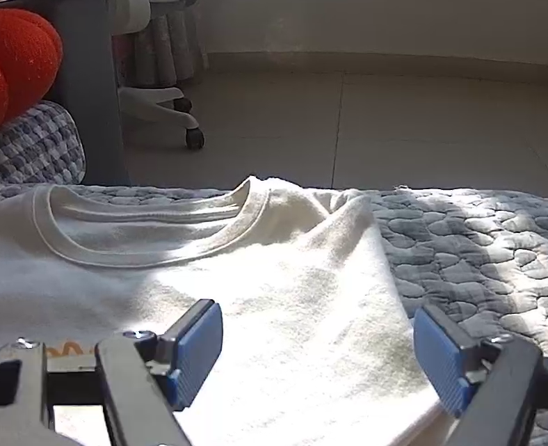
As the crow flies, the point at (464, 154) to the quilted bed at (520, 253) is 1.21 metres.
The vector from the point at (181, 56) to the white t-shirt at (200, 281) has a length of 1.88 metres.
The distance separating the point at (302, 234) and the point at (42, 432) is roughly 0.25 metres.
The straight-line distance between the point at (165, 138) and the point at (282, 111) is 0.43 metres.
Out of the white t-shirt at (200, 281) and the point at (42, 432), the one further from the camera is the white t-shirt at (200, 281).
